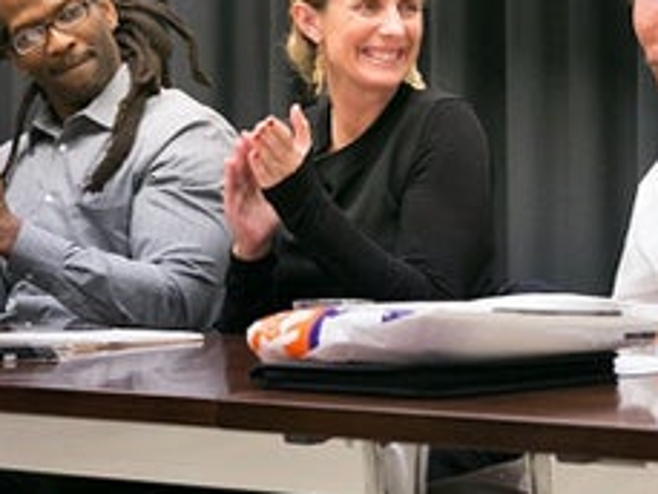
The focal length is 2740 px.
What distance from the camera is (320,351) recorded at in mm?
2238

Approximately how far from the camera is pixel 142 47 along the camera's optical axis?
3.64 metres

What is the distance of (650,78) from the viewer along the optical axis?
190 inches

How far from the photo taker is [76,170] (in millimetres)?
3597

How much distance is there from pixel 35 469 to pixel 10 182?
4.33 ft

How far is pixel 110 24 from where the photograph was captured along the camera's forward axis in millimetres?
3638

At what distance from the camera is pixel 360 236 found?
3079 millimetres

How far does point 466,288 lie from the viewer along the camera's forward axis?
3279 millimetres

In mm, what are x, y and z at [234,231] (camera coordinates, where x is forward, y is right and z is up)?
(3134, -107, 18)

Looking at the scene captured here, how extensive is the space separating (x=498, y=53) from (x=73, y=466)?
2.89 m

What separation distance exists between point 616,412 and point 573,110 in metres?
3.00

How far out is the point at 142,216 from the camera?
11.4 feet

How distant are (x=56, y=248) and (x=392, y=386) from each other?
1.18 metres

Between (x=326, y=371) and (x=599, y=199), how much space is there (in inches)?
109

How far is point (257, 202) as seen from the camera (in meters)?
3.11

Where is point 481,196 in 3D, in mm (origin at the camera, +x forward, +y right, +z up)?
(3283, 182, 60)

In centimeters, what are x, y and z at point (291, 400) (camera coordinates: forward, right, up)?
(217, -3, -12)
